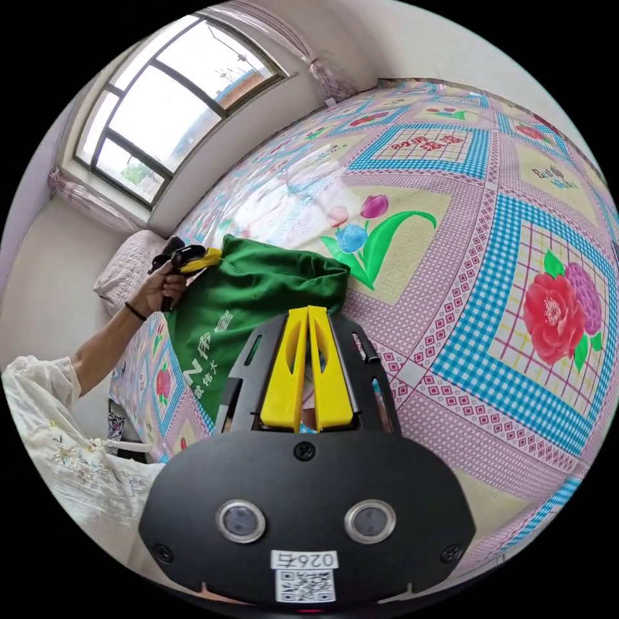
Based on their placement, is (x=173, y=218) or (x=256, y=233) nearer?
(x=256, y=233)

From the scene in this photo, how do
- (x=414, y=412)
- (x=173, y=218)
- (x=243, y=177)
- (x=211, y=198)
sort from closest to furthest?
(x=414, y=412), (x=243, y=177), (x=211, y=198), (x=173, y=218)

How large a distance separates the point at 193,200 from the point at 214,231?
171.6 centimetres

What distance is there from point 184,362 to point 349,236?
0.390 m

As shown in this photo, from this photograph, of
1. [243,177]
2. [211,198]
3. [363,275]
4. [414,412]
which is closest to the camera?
[414,412]

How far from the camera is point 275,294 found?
0.252m

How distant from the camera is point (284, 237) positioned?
1.122 feet

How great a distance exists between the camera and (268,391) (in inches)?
2.73

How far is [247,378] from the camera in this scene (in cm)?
7.3

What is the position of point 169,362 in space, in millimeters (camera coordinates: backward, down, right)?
(-465, 153, -452)

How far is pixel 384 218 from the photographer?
22.5 cm

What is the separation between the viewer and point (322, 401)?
0.216 ft

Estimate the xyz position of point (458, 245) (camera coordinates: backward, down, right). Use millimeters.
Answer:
(-159, -80, 171)

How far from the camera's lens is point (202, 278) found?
38.7 centimetres

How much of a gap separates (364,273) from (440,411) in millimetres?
173

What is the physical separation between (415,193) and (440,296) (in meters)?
0.174

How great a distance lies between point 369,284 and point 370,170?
265mm

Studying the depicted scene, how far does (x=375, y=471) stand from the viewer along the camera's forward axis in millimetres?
38

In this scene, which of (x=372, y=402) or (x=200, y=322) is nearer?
(x=372, y=402)

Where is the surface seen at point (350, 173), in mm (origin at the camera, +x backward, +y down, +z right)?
(-312, -300, 84)

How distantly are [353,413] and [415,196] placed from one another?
0.965 feet

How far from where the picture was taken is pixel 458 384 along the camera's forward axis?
0.123 m
